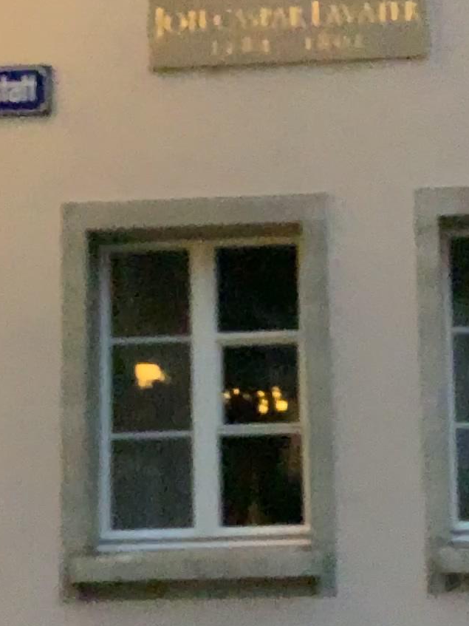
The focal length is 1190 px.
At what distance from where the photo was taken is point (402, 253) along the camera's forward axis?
4.75 metres

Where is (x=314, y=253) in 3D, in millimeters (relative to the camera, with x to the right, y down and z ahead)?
(324, -243, 4817)

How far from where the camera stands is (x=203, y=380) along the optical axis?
496 cm

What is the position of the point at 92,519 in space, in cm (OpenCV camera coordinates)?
(-58, 84, 488)

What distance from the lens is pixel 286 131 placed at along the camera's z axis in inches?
193

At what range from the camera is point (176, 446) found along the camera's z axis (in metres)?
4.94

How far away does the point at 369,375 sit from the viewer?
15.3 ft

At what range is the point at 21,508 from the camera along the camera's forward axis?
15.8 ft

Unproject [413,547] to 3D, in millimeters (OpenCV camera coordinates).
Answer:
(695, 907, 4529)

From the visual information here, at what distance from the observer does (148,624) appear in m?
4.65

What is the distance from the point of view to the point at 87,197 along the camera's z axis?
4.98 metres

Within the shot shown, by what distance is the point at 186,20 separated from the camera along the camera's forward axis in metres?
5.06
